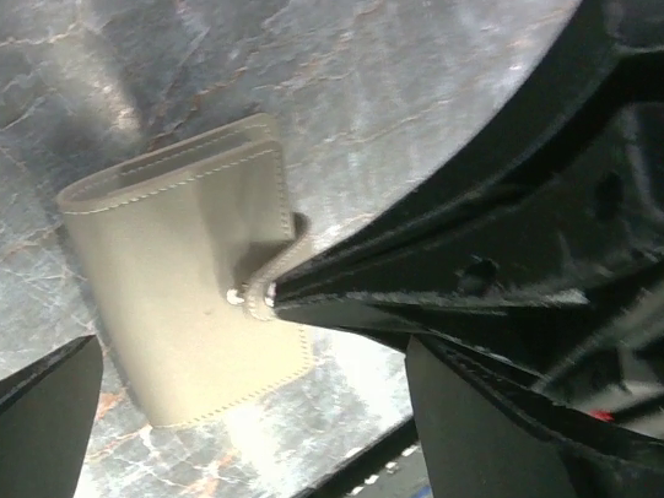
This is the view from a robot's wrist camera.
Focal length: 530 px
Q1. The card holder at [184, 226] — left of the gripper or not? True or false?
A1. true

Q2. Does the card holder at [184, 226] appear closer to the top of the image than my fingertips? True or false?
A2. true

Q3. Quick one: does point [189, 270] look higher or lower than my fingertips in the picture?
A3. higher

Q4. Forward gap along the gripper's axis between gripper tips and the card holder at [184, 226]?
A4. about 1.8 in

